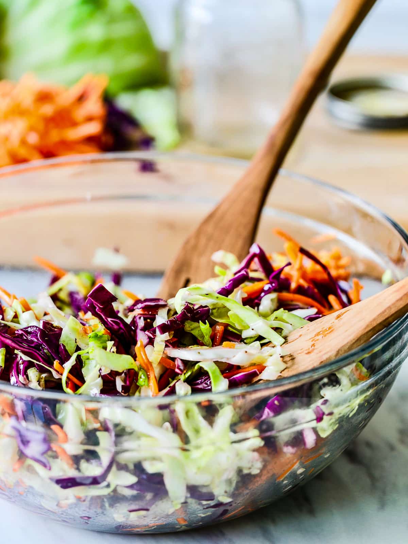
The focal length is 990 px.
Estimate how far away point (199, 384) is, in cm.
56.2
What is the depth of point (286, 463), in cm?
54.1
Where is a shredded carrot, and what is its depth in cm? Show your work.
Position in the image: (147, 368)
Edges: (137, 341), (156, 394)
Apparent size = sqrt((156 - 137)^2 + (394 - 341)^2) = 56 px
True size ≈ 3.2 cm
Distance = focal length * true size / apparent size = 990 * 3.2 / 56 = 56.6 cm
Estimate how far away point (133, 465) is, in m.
0.515
